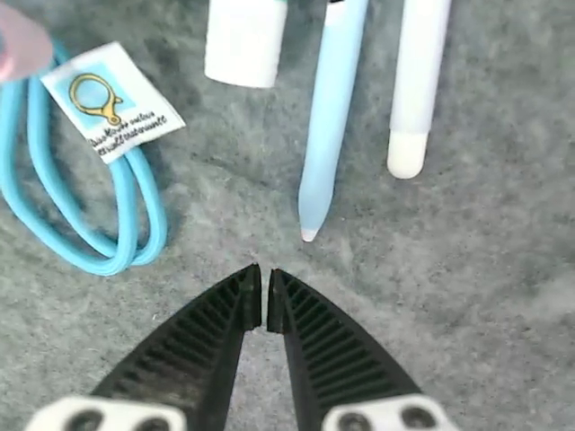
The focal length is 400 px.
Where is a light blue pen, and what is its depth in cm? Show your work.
Location: (331, 116)
Edge pixels: (310, 116), (346, 122)
Size in pixels = √((346 - 310)² + (122 - 116)²) = 36 px
Actual size ≈ 1.1 cm
Depth = focal length · actual size / size in pixels = 400 · 1.1 / 36 = 12.2 cm
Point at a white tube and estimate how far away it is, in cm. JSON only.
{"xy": [243, 41], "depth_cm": 10.5}
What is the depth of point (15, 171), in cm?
13.8
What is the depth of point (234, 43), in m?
0.11
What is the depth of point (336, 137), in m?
0.12
